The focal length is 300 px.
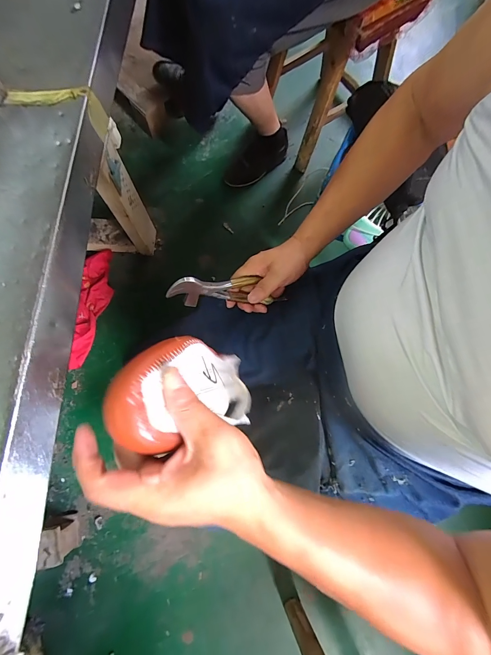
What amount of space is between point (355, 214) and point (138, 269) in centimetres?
82.5

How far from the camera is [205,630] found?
33.13 inches

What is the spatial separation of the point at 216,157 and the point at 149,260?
0.49 meters

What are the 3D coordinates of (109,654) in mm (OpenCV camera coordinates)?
(-392, 932, 801)

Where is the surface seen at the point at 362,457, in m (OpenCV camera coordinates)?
(0.151, 0.173, 0.403)

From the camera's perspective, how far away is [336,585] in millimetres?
223

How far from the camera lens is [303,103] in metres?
1.29

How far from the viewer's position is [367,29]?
78.6 cm

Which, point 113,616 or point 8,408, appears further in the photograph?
point 113,616

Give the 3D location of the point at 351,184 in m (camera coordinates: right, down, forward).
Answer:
(0.136, -0.187, 0.412)

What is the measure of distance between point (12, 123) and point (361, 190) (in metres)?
0.47

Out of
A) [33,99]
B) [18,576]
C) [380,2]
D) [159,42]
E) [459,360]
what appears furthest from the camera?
[159,42]

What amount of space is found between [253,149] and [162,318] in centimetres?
70.5

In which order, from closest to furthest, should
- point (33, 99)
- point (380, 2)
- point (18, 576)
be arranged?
point (18, 576) → point (33, 99) → point (380, 2)

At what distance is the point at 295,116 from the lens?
126.8 cm

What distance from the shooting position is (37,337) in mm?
315

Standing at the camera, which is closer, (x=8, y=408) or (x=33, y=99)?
(x=8, y=408)

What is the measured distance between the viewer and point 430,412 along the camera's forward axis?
0.30 meters

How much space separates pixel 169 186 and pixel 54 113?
791 mm

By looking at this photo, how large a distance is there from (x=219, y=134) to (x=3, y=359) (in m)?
1.22

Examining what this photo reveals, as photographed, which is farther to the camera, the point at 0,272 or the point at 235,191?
the point at 235,191

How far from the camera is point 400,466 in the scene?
0.39 m

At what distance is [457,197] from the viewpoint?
0.26 m
